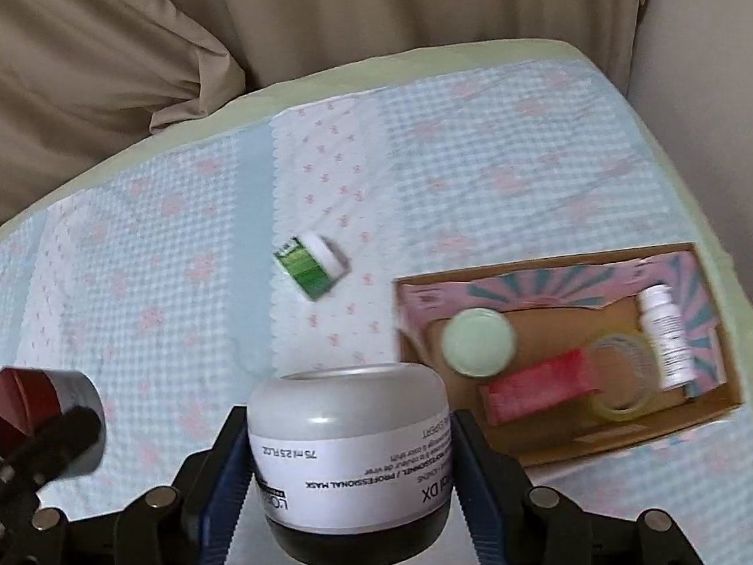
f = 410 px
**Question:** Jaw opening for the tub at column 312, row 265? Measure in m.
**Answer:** Something like 0.072 metres.

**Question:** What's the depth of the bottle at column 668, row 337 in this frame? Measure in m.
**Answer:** 0.313 metres, roughly.

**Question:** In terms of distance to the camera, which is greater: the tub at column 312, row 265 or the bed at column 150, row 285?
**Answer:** The bed lies farther out.

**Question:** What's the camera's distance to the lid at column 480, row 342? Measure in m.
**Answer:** The lid at column 480, row 342 sits about 0.369 metres away.

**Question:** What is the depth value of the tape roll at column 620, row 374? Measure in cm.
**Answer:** The tape roll at column 620, row 374 sits about 34.9 centimetres away.

